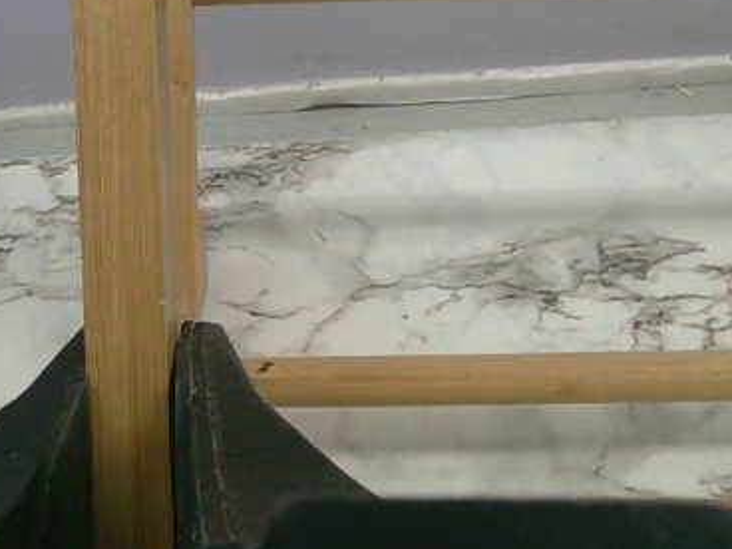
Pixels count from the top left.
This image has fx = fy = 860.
Q1. Can you tell if the shelf located at [116, 146] is closer to the camera than the surface at [476, 273]?
[1] Yes [2] No
A1. 1

Q2. depth from camera for the surface at [649, 6]
[1] 77.4 cm [2] 21.9 cm [3] 41.2 cm
A2. 3

Q3. I'm trying to figure out if the surface at [567, 42] or the surface at [516, 291] is closer to the camera. Which?
[1] the surface at [567, 42] [2] the surface at [516, 291]
A3. 2

Q4. which is deeper the surface at [301, 221] or the surface at [538, 90]
[1] the surface at [301, 221] [2] the surface at [538, 90]
A4. 2

